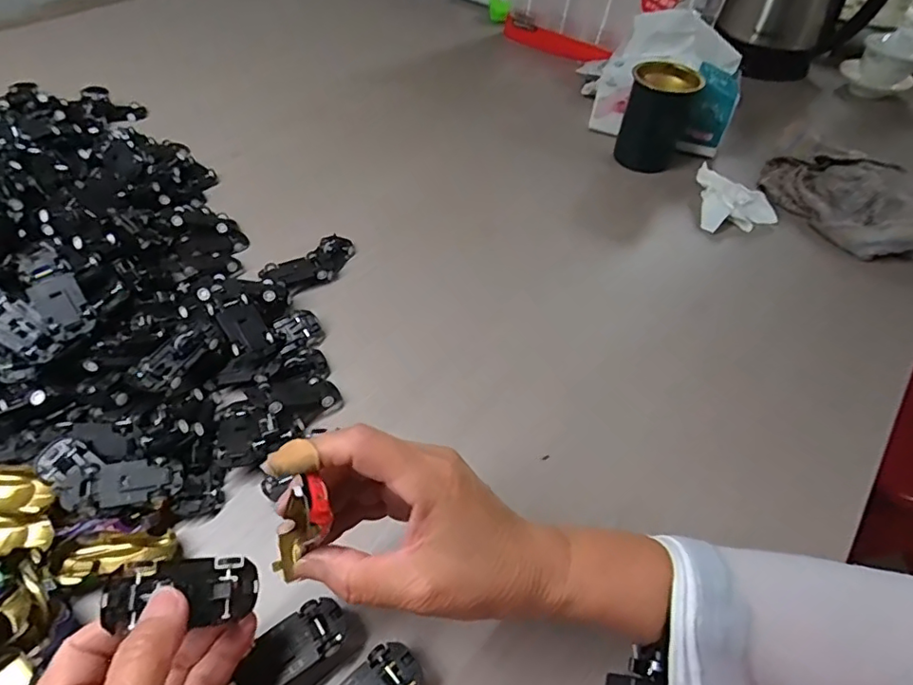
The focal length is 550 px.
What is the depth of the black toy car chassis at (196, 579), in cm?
25.7
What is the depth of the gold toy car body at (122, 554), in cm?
33.1
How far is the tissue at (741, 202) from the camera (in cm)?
59.4
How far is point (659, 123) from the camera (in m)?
0.60
